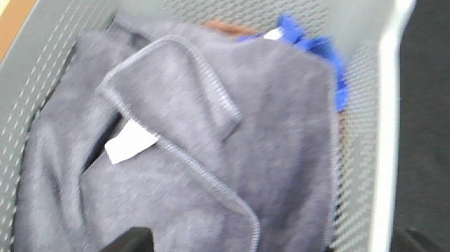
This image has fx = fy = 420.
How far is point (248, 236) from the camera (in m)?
0.315
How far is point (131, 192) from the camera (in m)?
0.330
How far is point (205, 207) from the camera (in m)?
0.339
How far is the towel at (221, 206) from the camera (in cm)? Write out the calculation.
Real size ≈ 24.6 cm
Edge pixels: (21, 168), (332, 228)
Size in the image = sqrt((332 - 21)^2 + (228 - 168)^2) = 317 px
Distance from the camera = focal length * real size / size in the image = 420 * 24.6 / 317 = 32.6 cm
